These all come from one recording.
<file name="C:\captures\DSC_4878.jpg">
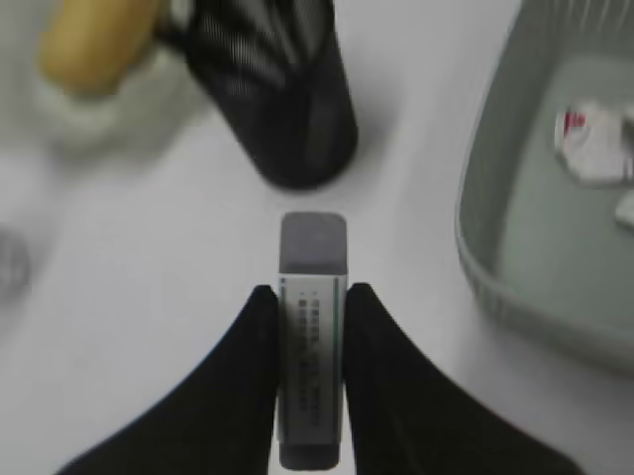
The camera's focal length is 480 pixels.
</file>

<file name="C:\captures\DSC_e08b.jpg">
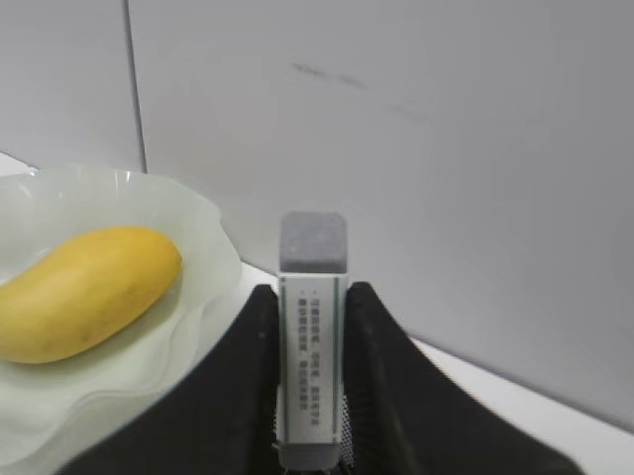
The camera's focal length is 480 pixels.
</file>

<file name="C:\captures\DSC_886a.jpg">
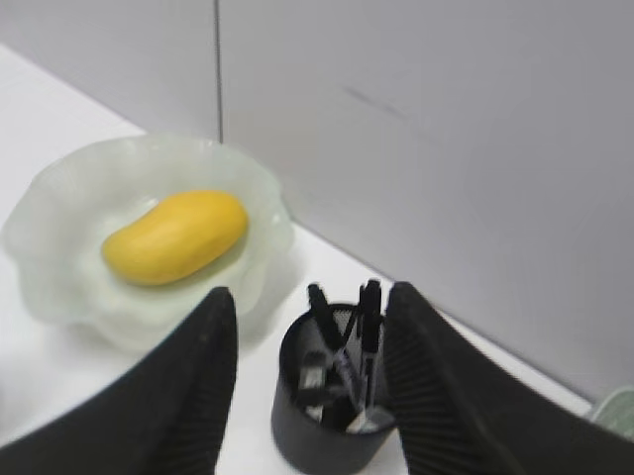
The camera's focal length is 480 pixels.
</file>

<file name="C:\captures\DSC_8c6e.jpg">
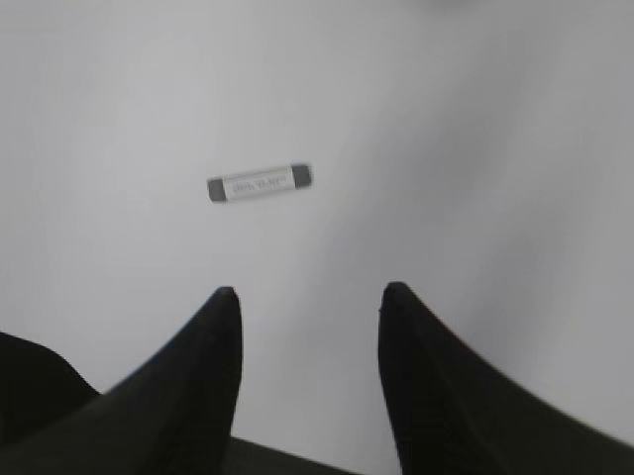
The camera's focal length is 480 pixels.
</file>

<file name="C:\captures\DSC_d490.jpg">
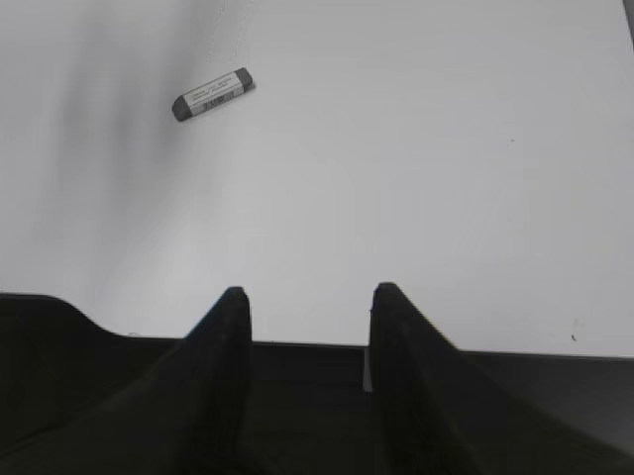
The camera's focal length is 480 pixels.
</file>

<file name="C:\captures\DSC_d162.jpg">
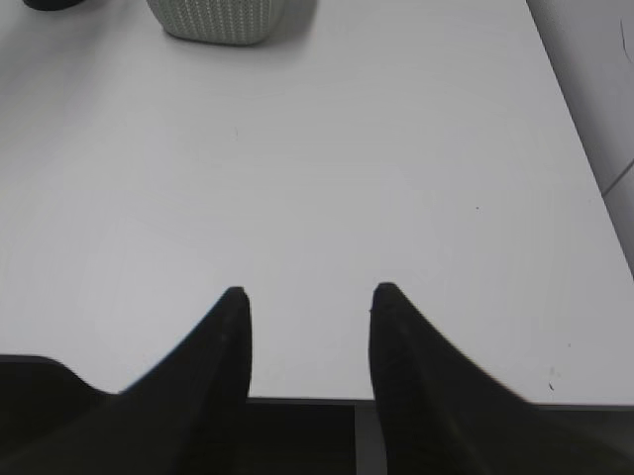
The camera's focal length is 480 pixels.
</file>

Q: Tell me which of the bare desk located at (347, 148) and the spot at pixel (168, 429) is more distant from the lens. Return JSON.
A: {"result": "bare desk located at (347, 148)"}
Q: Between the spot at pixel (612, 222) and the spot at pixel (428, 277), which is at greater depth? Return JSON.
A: {"result": "spot at pixel (612, 222)"}
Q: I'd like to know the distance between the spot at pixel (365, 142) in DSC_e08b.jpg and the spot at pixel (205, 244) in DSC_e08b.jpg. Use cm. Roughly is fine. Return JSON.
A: {"result_cm": 12}
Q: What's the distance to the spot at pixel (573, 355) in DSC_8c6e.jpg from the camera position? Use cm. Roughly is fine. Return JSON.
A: {"result_cm": 36}
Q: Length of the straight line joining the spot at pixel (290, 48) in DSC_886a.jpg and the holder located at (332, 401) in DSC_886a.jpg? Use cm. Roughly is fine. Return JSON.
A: {"result_cm": 24}
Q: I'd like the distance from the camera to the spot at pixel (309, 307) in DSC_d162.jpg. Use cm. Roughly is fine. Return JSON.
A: {"result_cm": 36}
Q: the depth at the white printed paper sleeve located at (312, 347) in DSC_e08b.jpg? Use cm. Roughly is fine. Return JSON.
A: {"result_cm": 11}
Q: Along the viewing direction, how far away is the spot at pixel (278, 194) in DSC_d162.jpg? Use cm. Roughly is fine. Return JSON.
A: {"result_cm": 41}
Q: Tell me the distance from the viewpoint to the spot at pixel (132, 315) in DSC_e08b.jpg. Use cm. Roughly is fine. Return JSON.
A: {"result_cm": 28}
